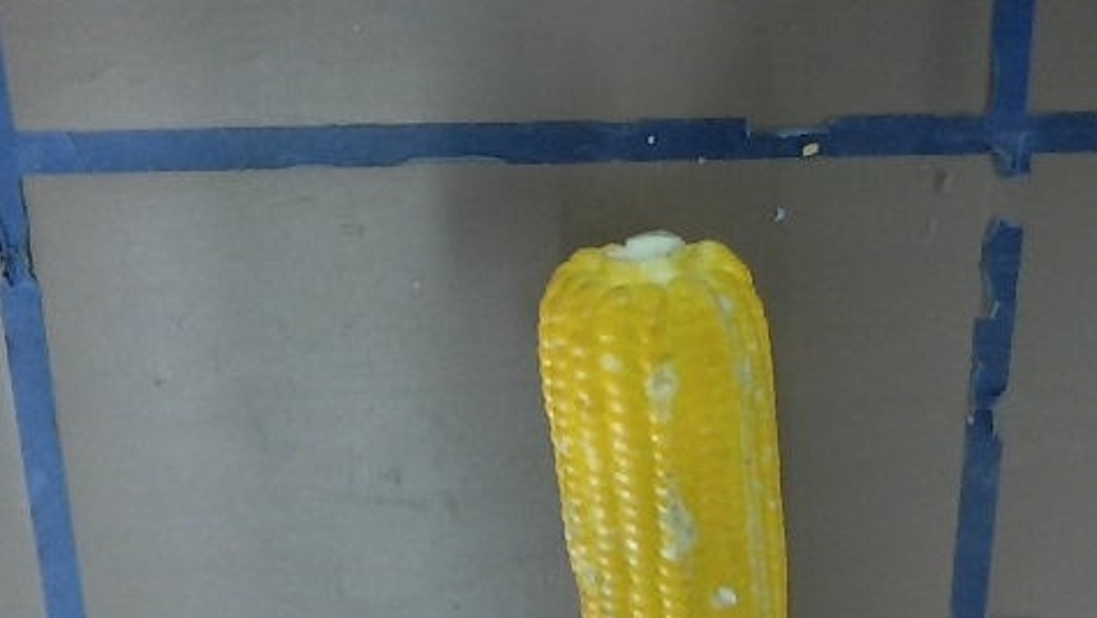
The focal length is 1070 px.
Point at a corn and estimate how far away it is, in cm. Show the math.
Position in the image: (656, 348)
Edge pixels: (566, 534), (781, 519)
Size in the image = sqrt((781 - 566)**2 + (534 - 519)**2) = 216 px
Physical size ~ 4.8 cm
Distance from the camera = focal length * physical size / size in the image = 1070 * 4.8 / 216 = 23.8 cm
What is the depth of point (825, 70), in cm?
25.1
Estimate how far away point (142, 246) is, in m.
0.26
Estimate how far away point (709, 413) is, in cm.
22.5
